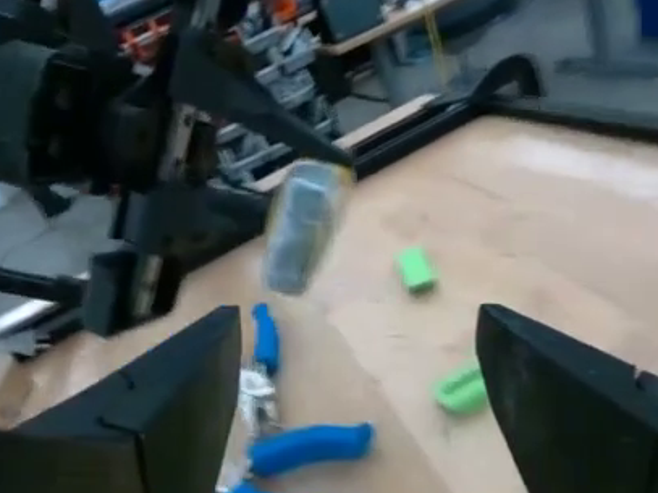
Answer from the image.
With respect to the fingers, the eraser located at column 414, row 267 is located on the right.
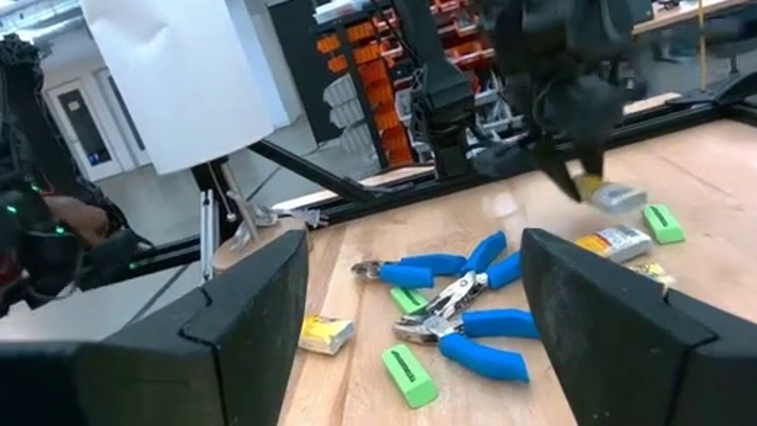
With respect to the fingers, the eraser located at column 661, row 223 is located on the right.
